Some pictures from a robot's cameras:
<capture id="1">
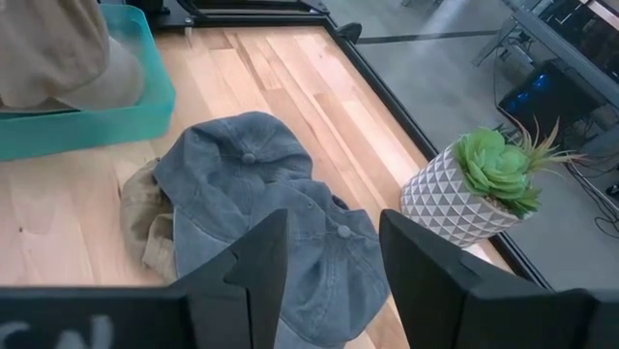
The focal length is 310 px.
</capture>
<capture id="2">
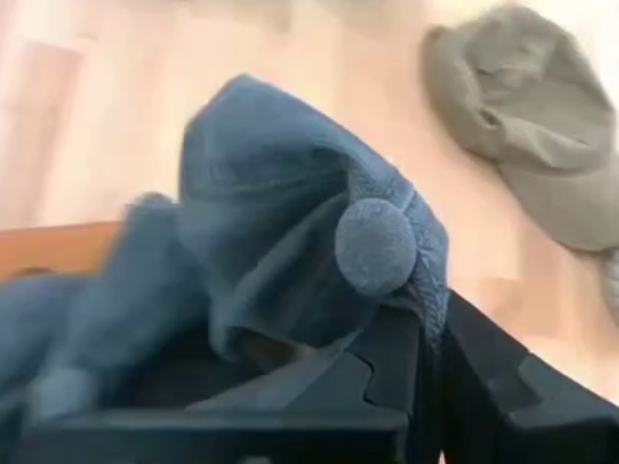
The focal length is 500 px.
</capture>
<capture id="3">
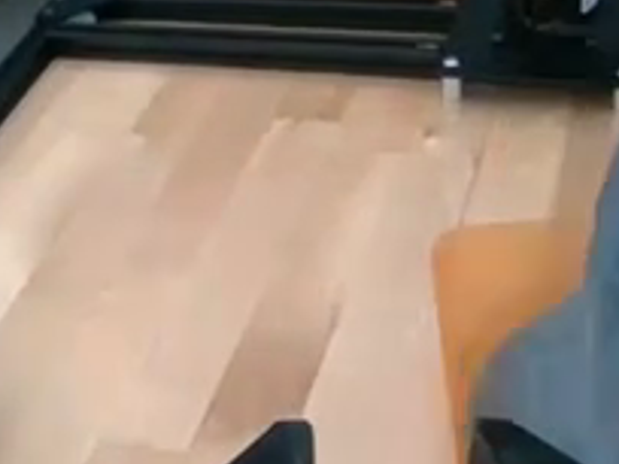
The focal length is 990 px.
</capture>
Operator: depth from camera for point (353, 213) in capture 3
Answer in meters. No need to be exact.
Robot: 0.59
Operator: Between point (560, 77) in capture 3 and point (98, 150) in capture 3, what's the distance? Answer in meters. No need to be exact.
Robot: 0.31
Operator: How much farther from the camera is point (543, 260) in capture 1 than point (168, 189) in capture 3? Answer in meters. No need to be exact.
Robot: 1.21
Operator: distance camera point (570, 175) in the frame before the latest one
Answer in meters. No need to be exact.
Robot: 0.44
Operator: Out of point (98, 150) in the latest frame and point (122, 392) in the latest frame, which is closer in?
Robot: point (122, 392) in the latest frame
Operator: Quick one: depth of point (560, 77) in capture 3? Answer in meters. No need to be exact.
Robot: 0.63
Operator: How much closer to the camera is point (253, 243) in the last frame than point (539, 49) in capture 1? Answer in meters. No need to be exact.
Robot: 2.08
